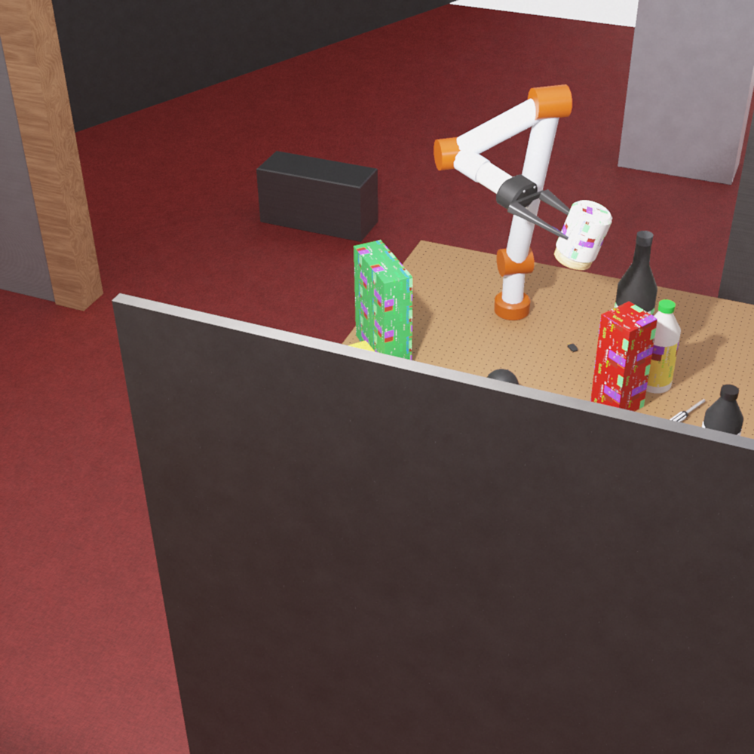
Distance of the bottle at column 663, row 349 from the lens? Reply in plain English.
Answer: Its depth is about 2.21 meters.
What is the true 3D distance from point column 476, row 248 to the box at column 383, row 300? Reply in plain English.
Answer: Around 2.15 meters.
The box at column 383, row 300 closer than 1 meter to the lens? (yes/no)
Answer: No.
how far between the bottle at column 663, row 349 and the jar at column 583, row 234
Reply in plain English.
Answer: It's about 0.33 meters.
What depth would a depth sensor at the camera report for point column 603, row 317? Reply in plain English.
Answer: The camera is 2.13 meters from point column 603, row 317.
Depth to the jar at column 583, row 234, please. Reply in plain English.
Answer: Around 2.01 meters.
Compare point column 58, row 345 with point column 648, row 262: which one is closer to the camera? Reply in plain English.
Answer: Point column 648, row 262, by the look of it.
